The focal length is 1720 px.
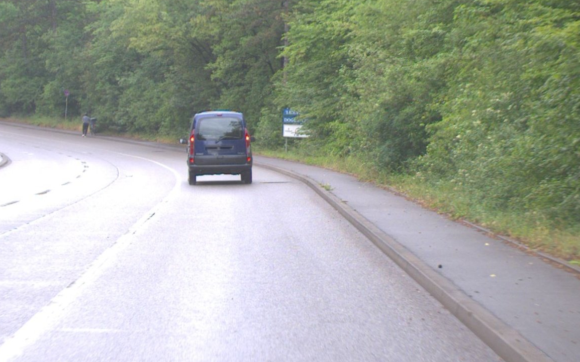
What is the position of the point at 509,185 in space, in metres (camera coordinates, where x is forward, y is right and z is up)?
(24.75, 3.14, -0.05)

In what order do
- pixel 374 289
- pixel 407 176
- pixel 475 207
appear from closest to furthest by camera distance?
pixel 374 289 → pixel 475 207 → pixel 407 176

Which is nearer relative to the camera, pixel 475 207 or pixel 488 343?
pixel 488 343

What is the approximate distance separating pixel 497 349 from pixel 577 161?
10627 mm

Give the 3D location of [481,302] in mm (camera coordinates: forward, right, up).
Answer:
(13605, 1503, -945)

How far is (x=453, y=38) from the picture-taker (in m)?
38.6

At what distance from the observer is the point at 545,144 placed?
23.7m

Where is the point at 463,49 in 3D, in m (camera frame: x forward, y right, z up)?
(38.46, 3.88, 2.92)

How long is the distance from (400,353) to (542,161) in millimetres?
11826

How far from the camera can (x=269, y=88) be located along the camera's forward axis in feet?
259

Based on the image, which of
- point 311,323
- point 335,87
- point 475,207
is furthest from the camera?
point 335,87

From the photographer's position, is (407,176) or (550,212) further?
(407,176)

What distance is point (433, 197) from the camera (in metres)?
31.1

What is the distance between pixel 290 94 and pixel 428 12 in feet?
110

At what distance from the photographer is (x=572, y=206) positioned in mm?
20868

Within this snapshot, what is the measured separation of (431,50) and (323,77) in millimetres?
24325

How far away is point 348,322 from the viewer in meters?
13.2

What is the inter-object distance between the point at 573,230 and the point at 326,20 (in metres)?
43.4

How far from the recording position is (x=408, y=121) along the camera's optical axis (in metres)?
37.6

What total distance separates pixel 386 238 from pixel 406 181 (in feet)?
50.6

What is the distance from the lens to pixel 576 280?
51.0 ft

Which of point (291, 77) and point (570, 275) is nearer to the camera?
point (570, 275)

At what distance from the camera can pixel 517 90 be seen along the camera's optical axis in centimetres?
2728
